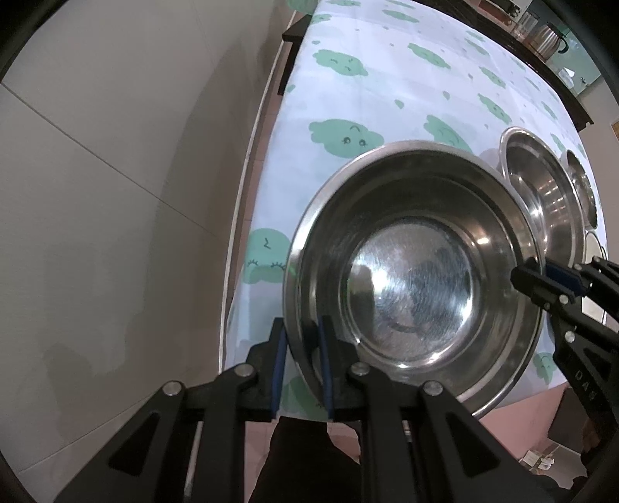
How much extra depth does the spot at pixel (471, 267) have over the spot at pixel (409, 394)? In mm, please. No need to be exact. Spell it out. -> Eighty-nine millimetres
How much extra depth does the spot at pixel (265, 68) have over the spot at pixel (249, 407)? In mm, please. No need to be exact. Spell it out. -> Seven hundred forty-nine millimetres
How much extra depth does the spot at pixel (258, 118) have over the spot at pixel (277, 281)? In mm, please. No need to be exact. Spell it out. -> Seven hundred thirty-one millimetres
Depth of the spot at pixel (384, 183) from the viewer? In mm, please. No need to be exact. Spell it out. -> One hundred thirty-three millimetres
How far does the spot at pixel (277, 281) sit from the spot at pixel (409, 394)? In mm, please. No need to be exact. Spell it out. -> One hundred twenty-six millimetres
